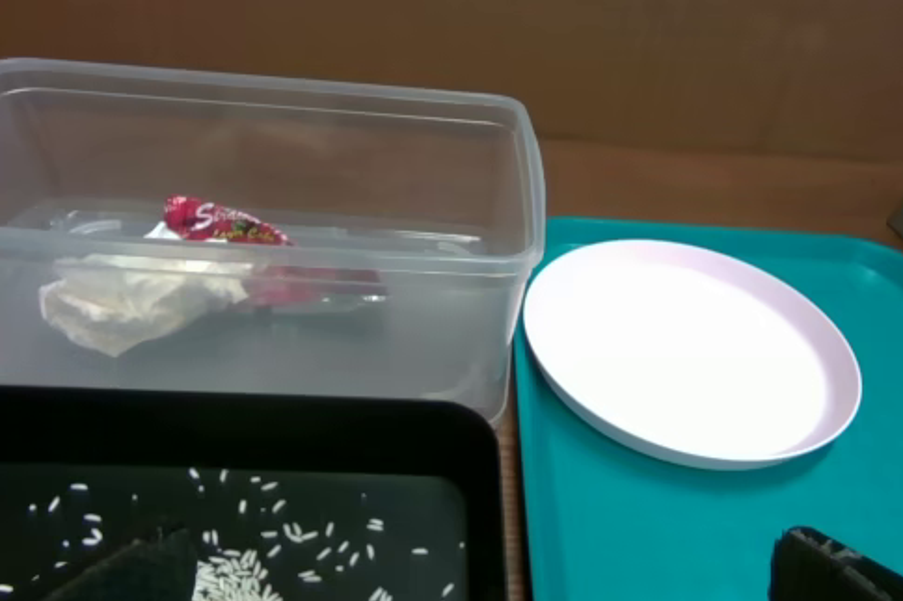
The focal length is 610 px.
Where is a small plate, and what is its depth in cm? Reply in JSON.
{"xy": [693, 356], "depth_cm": 35.1}
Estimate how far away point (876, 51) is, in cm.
54.7
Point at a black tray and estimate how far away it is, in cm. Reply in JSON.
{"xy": [365, 458], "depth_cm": 26.9}
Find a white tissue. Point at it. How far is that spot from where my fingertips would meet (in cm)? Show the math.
Where the fingertips would meet: pixel (481, 551), depth ~ 9.5 cm
White tissue: pixel (121, 300), depth ~ 26.2 cm
Forward = object depth - fingertip depth = 26.2 - 9.5 = 16.7 cm
Right of the fingertips ~ -15.8 cm
Down from the fingertips ~ -5.0 cm
Straight-line distance = sqrt(forward**2 + right**2 + down**2) = sqrt(16.7**2 + (-15.8)**2 + (-5.0)**2) = 23.5 cm
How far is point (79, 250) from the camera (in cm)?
22.5
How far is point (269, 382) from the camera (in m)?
0.282
